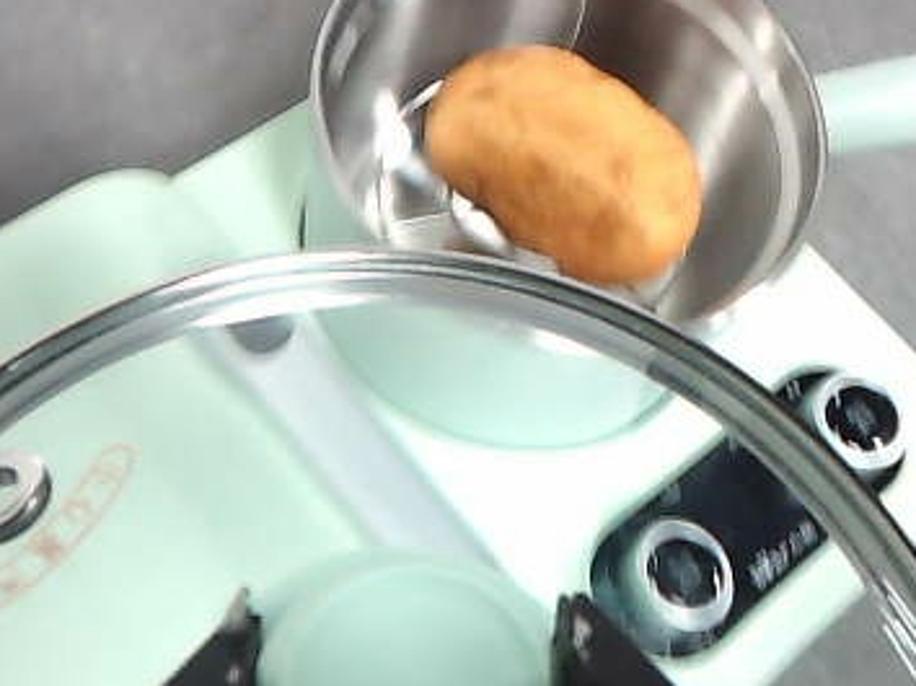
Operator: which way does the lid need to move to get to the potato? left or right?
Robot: right
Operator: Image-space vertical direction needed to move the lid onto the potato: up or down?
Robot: up
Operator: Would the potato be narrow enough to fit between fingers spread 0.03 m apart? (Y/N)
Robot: N
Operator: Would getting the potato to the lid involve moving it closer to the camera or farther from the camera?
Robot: closer
